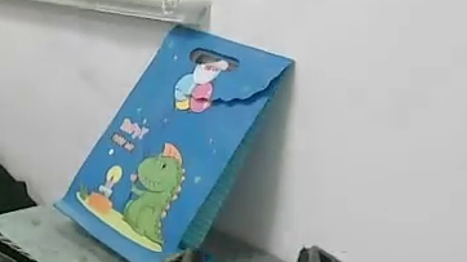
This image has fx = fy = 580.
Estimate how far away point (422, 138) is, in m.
0.504
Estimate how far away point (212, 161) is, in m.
0.565
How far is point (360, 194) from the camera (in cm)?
55.0
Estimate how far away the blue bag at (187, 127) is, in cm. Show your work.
Actual size ≈ 25.1 cm
Edges: (113, 250), (238, 44)
Size in the image = √((238 − 113)² + (250 − 44)²) = 241 px
Distance from the camera = focal length × actual size / size in the image = 580 × 25.1 / 241 = 60.4 cm
